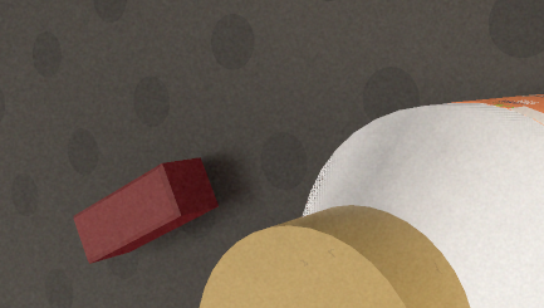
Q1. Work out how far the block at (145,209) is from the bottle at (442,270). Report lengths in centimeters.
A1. 17.4 cm

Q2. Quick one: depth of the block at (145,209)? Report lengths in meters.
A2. 0.236 m

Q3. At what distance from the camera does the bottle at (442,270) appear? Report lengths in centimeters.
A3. 7.3 cm

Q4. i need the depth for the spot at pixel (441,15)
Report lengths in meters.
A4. 0.185 m

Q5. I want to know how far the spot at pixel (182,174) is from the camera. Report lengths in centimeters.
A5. 23.5 cm

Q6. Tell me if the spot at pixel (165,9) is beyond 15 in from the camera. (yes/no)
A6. no

